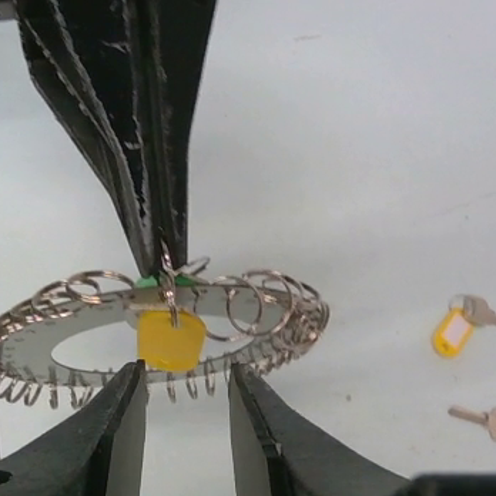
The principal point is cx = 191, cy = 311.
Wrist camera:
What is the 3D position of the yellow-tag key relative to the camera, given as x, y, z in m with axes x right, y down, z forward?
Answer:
[0.208, 0.015, 0.431]
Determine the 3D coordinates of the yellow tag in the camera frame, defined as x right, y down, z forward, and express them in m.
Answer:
[-0.007, 0.009, 0.180]
